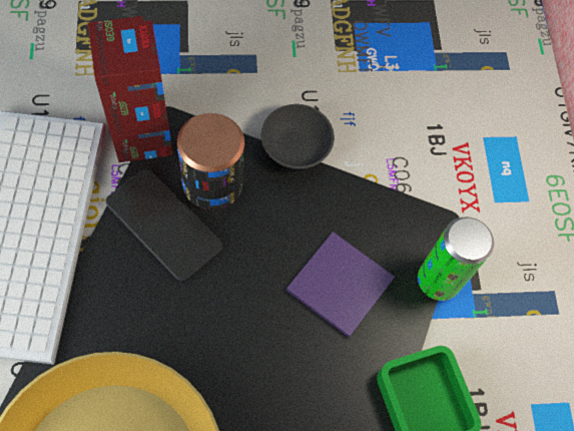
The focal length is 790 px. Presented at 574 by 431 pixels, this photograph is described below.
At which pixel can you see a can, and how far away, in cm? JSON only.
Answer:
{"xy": [455, 258], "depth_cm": 80.8}

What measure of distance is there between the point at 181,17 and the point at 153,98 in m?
0.254

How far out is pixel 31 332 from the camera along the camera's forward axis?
865 millimetres

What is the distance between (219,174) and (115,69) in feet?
0.518

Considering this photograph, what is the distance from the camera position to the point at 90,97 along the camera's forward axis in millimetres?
1008

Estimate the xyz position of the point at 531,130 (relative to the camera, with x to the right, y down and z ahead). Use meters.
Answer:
(0.321, -0.111, 1.031)

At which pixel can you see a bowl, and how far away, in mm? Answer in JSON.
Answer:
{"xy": [298, 136], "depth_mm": 997}

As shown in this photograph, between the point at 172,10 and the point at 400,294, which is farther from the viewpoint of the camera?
the point at 172,10

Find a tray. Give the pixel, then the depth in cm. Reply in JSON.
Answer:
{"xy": [428, 401], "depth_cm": 87.5}

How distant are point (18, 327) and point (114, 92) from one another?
278mm

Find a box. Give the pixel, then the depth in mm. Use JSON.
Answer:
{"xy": [130, 86], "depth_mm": 825}

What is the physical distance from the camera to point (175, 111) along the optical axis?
1005 millimetres

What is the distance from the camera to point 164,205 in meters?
0.943

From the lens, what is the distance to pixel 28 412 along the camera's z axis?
82.2 cm

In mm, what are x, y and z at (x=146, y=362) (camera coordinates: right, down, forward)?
(-148, 155, 833)

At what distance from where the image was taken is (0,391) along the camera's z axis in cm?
85.5

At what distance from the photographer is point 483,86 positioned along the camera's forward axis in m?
1.053

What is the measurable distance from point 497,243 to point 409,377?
20.7 cm

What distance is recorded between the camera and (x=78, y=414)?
2.770 feet
